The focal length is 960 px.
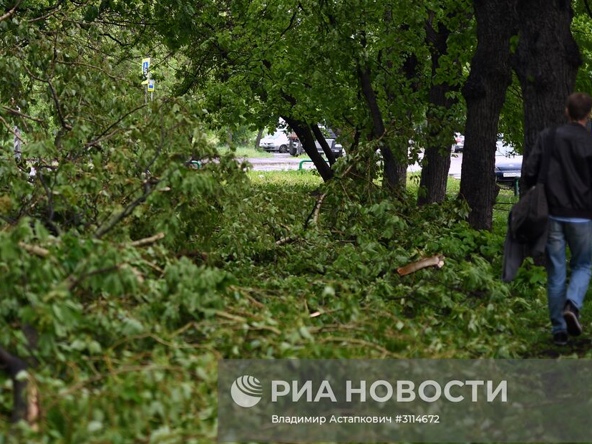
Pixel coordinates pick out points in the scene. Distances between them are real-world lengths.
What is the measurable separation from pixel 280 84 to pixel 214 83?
2439mm

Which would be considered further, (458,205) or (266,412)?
(458,205)

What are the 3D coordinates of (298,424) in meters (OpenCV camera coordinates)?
(0.01, 1.03, 4.94)

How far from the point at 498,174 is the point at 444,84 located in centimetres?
1554

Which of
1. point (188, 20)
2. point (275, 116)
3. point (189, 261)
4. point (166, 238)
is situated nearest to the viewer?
point (189, 261)

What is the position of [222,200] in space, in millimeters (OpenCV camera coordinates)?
(-663, -190, 8576)

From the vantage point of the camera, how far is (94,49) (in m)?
10.0

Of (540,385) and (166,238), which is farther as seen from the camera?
(166,238)

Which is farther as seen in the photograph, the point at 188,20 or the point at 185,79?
the point at 185,79

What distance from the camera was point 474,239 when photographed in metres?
10.1

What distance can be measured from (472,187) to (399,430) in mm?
6869

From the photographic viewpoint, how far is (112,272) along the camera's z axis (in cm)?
557

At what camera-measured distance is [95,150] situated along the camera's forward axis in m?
8.82

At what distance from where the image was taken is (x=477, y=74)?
36.7ft

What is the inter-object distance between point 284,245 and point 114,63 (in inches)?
105

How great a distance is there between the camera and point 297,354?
5.46 metres

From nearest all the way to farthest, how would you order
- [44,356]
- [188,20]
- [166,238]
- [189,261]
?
[44,356]
[189,261]
[166,238]
[188,20]

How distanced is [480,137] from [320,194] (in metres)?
2.09

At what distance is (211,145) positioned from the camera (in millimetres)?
8460

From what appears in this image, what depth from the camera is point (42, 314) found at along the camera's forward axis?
487cm

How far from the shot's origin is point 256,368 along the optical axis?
5.40m

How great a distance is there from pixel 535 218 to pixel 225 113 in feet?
44.0

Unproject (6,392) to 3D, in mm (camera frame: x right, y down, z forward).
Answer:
(-1471, 871, 4808)
